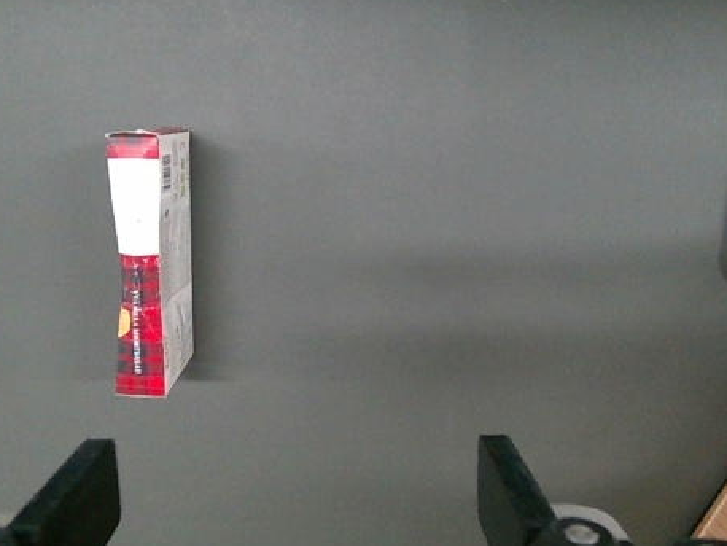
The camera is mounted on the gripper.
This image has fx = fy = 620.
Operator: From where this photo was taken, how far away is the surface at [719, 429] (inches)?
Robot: Maybe 23.9in.
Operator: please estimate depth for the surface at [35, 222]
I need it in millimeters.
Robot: It's about 525mm away.
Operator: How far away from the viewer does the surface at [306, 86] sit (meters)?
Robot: Roughly 0.510m from the viewpoint.
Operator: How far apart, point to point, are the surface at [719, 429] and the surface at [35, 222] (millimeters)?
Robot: approx 661mm
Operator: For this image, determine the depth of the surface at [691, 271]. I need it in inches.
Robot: Its depth is about 22.3in.
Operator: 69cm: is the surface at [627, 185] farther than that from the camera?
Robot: no
